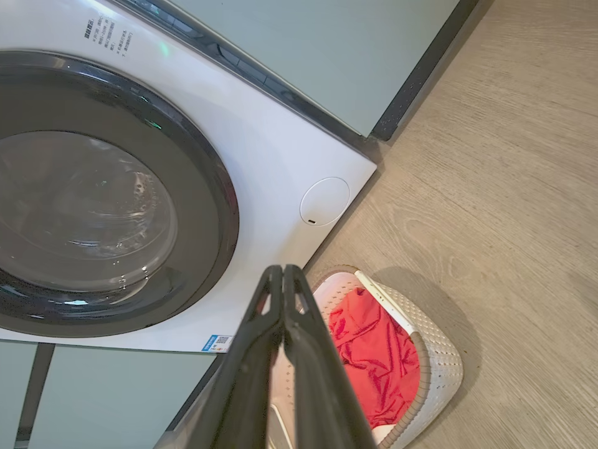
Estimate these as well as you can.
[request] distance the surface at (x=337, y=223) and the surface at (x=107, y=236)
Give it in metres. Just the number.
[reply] 0.466
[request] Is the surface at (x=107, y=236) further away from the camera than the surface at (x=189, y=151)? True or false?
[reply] true
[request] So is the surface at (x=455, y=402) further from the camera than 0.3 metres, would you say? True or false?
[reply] true
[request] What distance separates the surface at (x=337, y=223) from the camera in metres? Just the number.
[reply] 0.709
